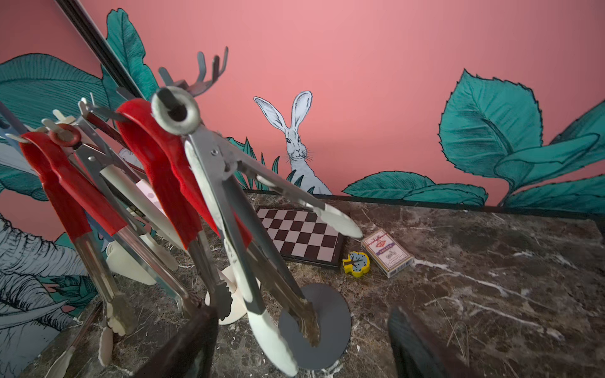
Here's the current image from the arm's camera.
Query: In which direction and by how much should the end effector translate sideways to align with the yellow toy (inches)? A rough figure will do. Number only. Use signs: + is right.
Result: 5
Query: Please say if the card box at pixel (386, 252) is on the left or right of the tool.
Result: right
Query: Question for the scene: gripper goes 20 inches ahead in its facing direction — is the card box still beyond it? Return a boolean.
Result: false
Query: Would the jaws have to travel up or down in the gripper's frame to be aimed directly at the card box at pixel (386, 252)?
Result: down
